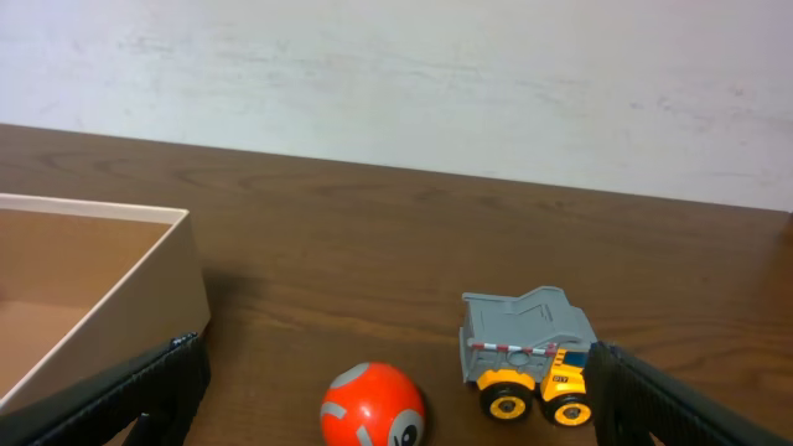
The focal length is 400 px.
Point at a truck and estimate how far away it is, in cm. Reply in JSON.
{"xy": [528, 353], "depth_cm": 24.2}
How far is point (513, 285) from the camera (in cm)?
39.2
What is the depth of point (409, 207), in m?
0.509
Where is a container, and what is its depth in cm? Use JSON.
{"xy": [123, 291], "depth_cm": 21.8}
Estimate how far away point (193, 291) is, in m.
0.292
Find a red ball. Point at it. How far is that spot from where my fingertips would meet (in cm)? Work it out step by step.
Where the fingertips would meet: at (392, 369), depth ≈ 9.5 cm
Red ball: at (372, 406), depth ≈ 20.9 cm
Forward = object depth - fingertip depth = 20.9 - 9.5 = 11.4 cm
Right of the fingertips ≈ -1.0 cm
Down from the fingertips ≈ 6.2 cm
Distance = √(forward² + right² + down²) = √(11.4² + (-1.0)² + 6.2²) = 13.0 cm
